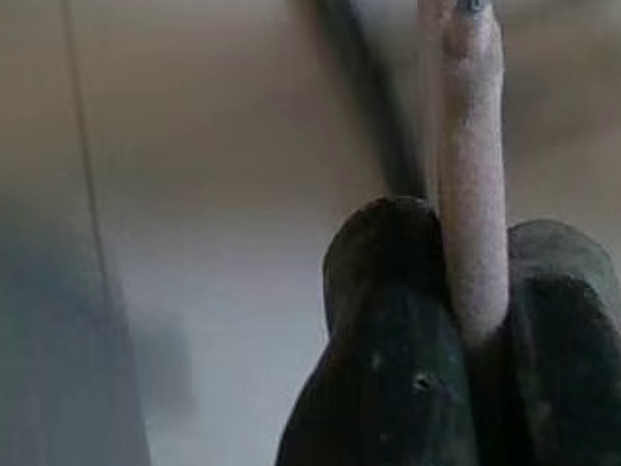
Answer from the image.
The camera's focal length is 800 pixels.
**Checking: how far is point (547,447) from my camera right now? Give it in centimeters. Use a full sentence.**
In camera coordinates, point (547,447) has a depth of 6 cm.

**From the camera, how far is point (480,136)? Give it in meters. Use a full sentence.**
Point (480,136) appears at a camera distance of 0.07 m.

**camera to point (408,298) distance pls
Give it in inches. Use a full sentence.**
The camera is separated from point (408,298) by 3 in.

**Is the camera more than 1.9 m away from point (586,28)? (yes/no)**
No

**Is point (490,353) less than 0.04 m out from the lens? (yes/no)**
No

